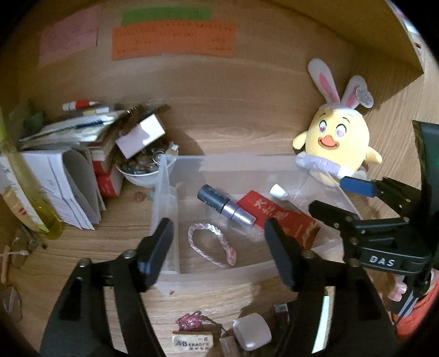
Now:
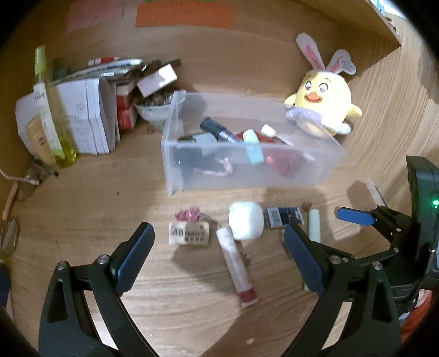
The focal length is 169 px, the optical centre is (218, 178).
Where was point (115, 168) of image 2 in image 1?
[103, 253]
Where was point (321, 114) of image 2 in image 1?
[339, 165]
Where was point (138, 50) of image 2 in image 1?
[118, 89]
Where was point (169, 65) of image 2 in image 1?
[153, 116]
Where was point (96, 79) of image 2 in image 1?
[59, 153]
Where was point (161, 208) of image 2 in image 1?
[160, 311]
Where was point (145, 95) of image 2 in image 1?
[127, 156]
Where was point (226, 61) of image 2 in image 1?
[226, 99]
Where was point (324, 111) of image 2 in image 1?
[342, 160]
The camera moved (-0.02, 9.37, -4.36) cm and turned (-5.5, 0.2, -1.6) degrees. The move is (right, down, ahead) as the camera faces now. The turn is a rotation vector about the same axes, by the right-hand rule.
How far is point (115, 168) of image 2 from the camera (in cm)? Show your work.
Match in image 1: (103, 253)
Lens distortion: too large to triangulate
Depth ≈ 22.2 cm
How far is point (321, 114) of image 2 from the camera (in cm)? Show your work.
Match in image 1: (339, 165)
Lens distortion: too large to triangulate
Depth ≈ 29.1 cm
